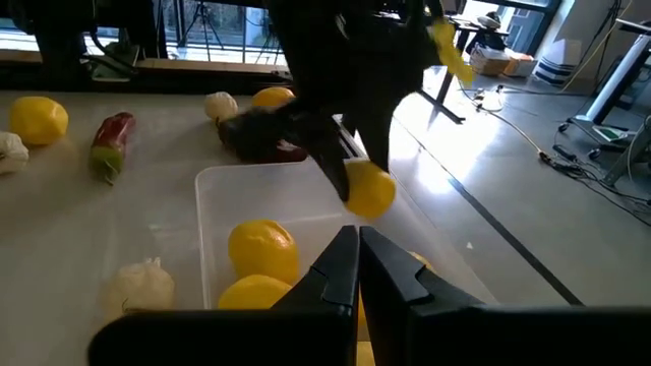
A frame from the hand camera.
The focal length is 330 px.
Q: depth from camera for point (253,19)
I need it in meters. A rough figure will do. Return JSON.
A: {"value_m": 3.34}
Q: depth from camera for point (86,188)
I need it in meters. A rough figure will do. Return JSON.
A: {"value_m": 0.34}
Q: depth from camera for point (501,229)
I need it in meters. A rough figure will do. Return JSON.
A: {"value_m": 1.84}
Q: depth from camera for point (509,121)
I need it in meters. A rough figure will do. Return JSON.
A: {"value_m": 3.26}
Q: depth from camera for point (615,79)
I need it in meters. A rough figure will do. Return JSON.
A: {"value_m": 3.16}
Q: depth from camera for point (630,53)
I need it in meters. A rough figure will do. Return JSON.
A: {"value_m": 3.06}
